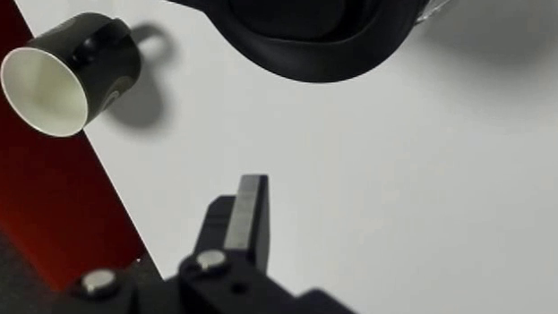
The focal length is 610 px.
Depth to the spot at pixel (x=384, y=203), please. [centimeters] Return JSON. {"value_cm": 59.6}
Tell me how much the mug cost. I can't tell what the mug cost from the photo.
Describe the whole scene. A dark mug with a pale interior lies on its side on a white surface, near a red area on the left. A black object with a rounded edge is partly visible at the top. Part of a dark gripper reaches in from the bottom.
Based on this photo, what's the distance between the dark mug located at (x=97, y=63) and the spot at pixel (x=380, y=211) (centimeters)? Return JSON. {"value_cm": 29.8}
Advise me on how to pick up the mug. Grip it firmly by its handle or around its sides, and keep it clear of the table's edge as you lift it.
